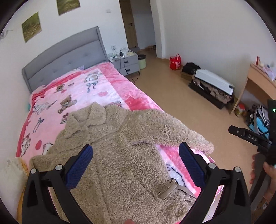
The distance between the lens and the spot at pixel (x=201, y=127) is 0.988 meters.
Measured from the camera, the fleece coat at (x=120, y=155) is 0.377 meters away.
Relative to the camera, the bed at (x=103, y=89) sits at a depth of 0.823 meters.
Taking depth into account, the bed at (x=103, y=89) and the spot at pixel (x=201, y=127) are 1.015 meters apart.
